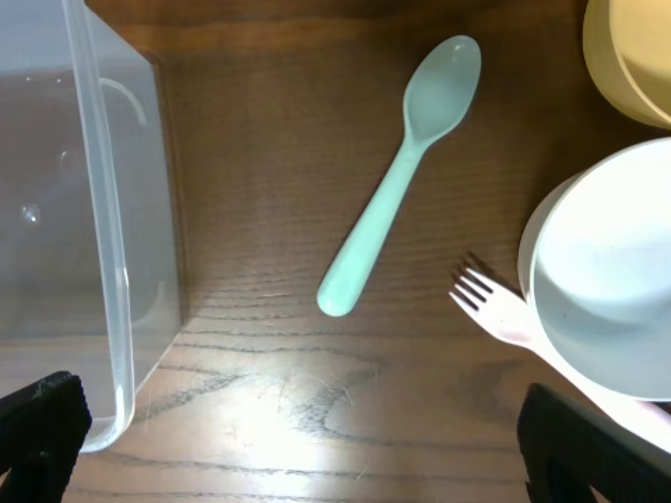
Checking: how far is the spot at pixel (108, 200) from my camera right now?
15.3 centimetres

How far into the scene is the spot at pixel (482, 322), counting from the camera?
26.3 centimetres

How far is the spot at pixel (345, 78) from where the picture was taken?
24.4 centimetres

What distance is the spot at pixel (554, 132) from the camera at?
24.9 centimetres

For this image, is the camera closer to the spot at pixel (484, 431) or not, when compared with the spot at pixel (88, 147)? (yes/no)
no

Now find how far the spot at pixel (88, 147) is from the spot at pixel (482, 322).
21.6 centimetres

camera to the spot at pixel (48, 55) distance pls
23.9 centimetres

